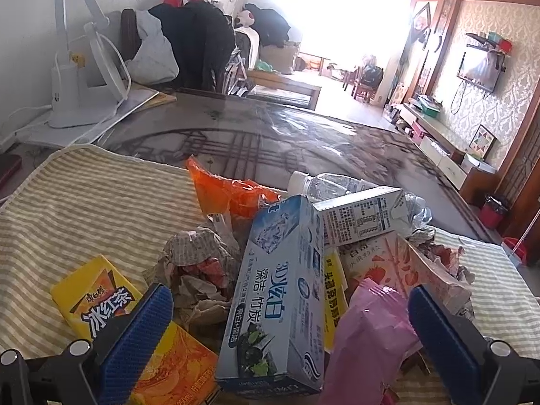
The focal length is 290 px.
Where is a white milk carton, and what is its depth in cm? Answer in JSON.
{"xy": [362, 214], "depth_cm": 26.6}
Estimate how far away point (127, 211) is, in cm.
28.6
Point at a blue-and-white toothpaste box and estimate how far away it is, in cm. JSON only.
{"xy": [277, 295], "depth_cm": 14.5}
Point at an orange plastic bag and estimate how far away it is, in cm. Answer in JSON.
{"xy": [229, 190], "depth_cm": 26.8}
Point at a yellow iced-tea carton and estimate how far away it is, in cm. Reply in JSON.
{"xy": [100, 300], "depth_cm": 14.2}
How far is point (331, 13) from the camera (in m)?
4.156
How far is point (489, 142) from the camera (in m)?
2.413
